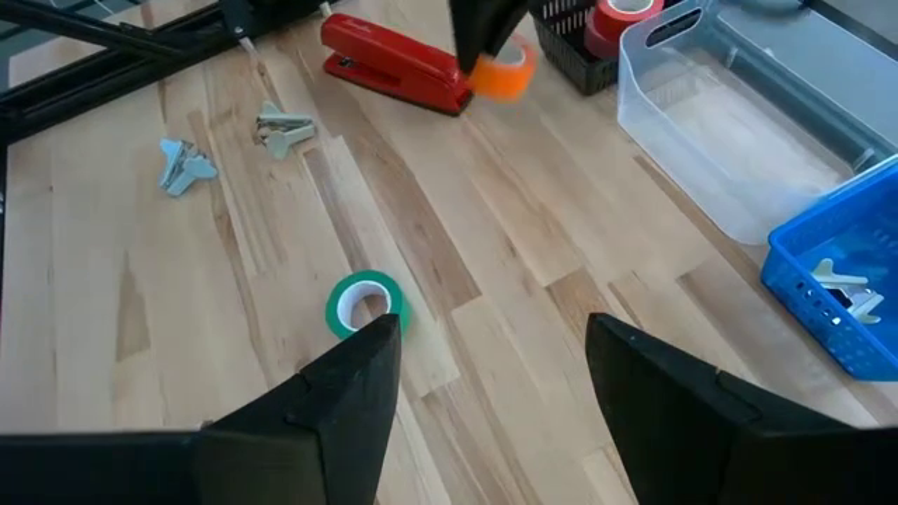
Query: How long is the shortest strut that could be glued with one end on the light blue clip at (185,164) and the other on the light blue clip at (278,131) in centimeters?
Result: 5.7
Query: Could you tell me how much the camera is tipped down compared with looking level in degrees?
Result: 61
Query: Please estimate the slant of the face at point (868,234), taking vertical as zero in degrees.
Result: 87
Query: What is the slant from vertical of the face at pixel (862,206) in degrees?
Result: 12
